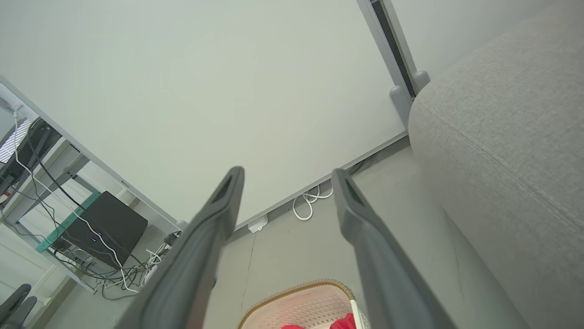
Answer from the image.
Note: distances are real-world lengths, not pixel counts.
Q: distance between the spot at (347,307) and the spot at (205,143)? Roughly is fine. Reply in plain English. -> I get 63 centimetres.
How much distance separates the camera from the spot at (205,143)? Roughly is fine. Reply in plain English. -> Roughly 76 centimetres from the viewpoint.
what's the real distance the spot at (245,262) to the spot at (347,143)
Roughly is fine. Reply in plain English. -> My estimate is 60 centimetres.
